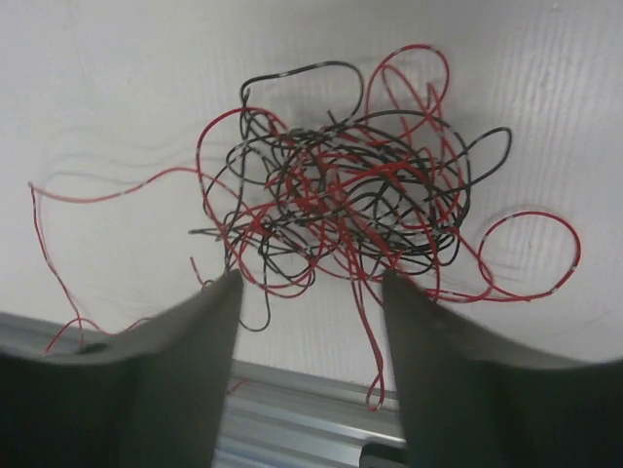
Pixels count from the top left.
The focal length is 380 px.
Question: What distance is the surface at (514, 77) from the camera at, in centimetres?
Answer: The surface at (514, 77) is at a depth of 16.4 centimetres.

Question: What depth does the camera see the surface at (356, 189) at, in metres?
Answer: Along the camera's viewing axis, the surface at (356, 189) is 0.194 metres out.

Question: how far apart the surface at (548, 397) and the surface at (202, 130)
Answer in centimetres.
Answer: A string stretched from the surface at (548, 397) to the surface at (202, 130) would measure 21.5 centimetres.

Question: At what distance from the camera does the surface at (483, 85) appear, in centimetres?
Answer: The distance from the camera to the surface at (483, 85) is 16.8 centimetres.

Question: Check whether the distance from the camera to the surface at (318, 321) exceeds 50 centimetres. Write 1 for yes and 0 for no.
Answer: 0

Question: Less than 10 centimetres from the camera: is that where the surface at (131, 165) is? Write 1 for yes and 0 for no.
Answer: 0

